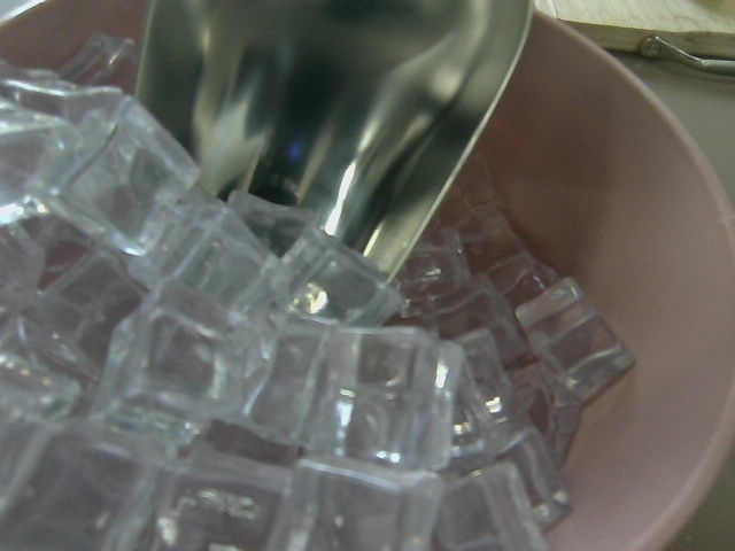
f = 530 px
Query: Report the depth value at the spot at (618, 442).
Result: around 13.6 centimetres
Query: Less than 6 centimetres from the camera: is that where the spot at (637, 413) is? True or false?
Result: false
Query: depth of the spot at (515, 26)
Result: around 15.2 centimetres
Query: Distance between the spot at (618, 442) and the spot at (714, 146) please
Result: around 24.6 centimetres
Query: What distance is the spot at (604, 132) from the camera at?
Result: around 18.0 centimetres
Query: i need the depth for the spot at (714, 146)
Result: around 30.5 centimetres
